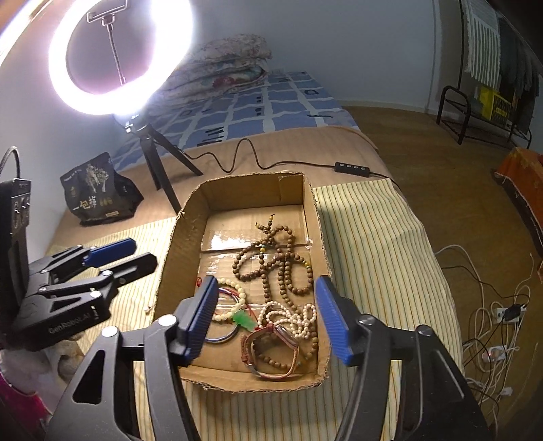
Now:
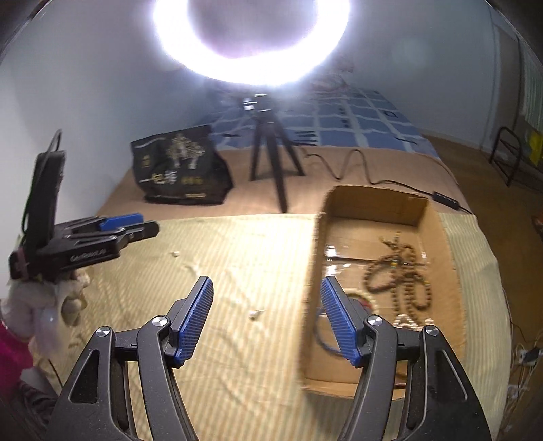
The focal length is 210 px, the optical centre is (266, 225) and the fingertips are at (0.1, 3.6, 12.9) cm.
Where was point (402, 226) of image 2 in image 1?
[284, 207]
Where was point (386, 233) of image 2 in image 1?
[264, 217]
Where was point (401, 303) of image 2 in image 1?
[273, 290]
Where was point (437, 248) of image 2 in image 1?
[313, 226]
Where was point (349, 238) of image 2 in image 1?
[225, 230]
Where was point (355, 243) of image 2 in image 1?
[230, 233]
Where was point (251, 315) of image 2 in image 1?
[145, 311]
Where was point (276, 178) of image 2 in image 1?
[165, 186]
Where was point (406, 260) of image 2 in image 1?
[283, 243]
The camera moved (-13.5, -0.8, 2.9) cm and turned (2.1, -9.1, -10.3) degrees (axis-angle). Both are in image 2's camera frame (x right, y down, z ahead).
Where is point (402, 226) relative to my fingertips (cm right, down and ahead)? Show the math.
Same point in image 1: (284, 207)
Lens distortion: too large to triangulate
Depth by eye ≈ 28.5 cm
Right of the camera ≈ 21.7 cm
Down from the camera ≈ 0.2 cm
Offset = (right, down, depth) - fingertips = (21.7, 0.2, 28.5) - (0.1, 3.6, 12.9) = (21.6, -3.4, 15.6) cm
Is that point where the fingertips would close? no
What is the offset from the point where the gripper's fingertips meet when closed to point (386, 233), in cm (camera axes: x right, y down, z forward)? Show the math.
Same point in image 1: (264, 217)
Lens distortion: too large to triangulate
Depth by eye ≈ 28.2 cm
Right of the camera ≈ 18.3 cm
Down from the camera ≈ 1.2 cm
Offset = (right, down, depth) - fingertips = (18.3, 1.2, 28.2) - (0.1, 3.6, 12.9) = (18.2, -2.4, 15.3) cm
Is that point where the fingertips would close? no
